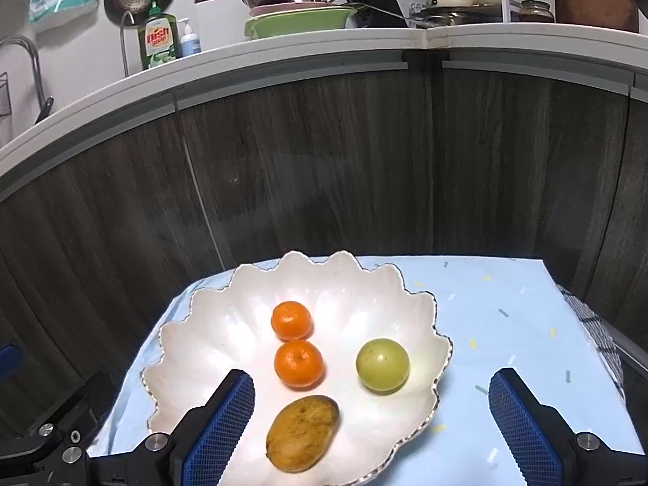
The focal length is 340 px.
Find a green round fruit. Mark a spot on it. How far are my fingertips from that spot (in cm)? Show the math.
Where the fingertips would meet: at (374, 371), depth: about 12.9 cm
Green round fruit: at (383, 365), depth: about 28.1 cm
Ahead = object depth - fingertip depth = 28.1 - 12.9 = 15.2 cm
Right of the fingertips: about 0.9 cm
Down from the fingertips: about 3.7 cm
Total distance = sqrt(ahead^2 + right^2 + down^2) = sqrt(15.2^2 + 0.9^2 + 3.7^2) = 15.7 cm
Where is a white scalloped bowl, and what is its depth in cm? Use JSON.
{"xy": [203, 329], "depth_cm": 33.6}
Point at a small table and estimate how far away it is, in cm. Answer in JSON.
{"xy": [508, 319], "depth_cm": 36.9}
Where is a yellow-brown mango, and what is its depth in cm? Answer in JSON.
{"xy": [302, 434], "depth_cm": 23.7}
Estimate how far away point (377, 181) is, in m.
0.610
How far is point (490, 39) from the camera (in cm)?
36.5
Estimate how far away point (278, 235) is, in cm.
56.7
